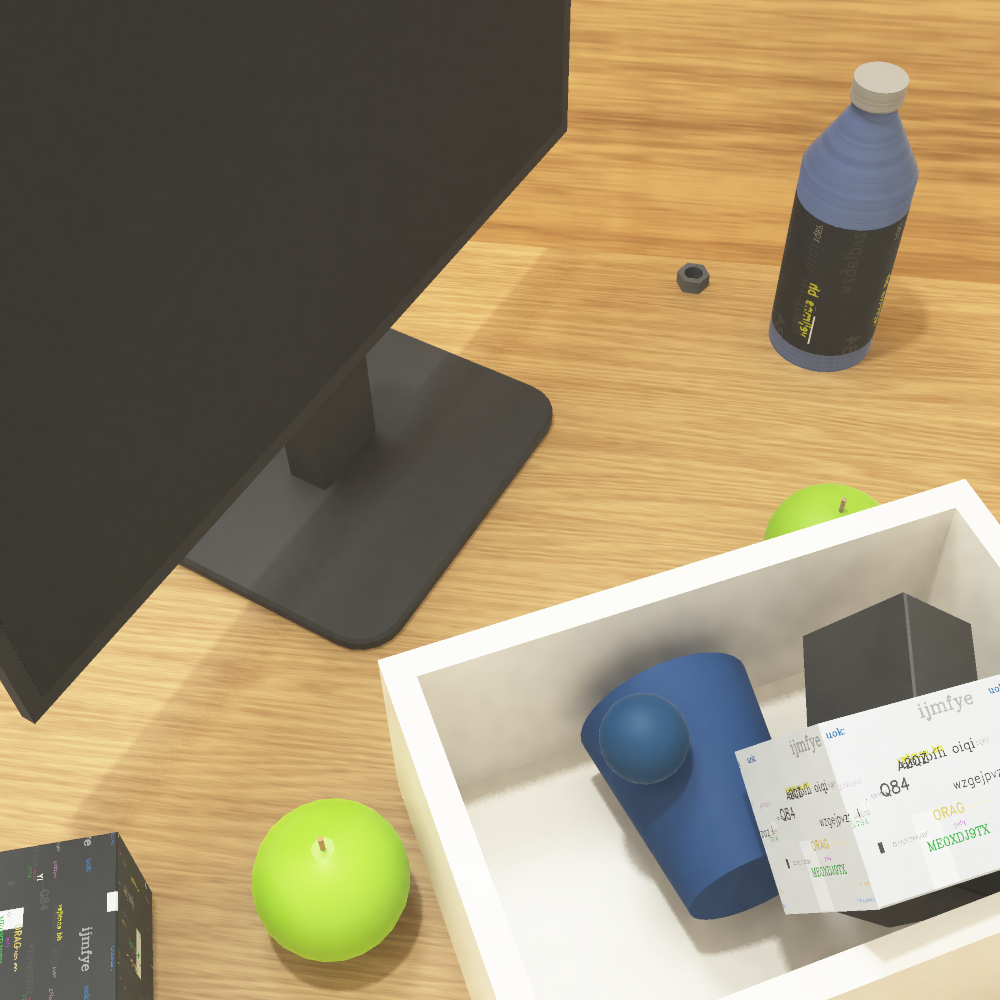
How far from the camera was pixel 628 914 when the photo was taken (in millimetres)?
635

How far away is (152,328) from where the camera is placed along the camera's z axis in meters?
0.565

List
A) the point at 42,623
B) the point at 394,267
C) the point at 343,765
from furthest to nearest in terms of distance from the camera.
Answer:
the point at 394,267 > the point at 343,765 > the point at 42,623

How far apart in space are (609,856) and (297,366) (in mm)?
294

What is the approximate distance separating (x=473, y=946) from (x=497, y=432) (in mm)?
366

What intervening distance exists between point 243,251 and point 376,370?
0.256 m

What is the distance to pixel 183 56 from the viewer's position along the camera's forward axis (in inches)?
20.28

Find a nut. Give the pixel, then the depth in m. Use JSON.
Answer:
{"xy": [693, 273], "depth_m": 0.916}

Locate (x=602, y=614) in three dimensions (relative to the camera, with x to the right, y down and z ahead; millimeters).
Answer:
(47, 52, 602)

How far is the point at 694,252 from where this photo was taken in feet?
3.479

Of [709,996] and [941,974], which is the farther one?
[709,996]

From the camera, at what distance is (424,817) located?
58.2cm

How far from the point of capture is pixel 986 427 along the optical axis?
2.720 feet

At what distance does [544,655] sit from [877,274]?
35.2 cm

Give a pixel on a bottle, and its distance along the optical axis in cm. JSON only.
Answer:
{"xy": [846, 227], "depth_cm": 76.9}

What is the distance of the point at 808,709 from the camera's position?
2.039 feet

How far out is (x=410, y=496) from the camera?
2.587 ft

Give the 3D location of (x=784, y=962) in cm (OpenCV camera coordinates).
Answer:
(13.3, 21.6, 61.9)
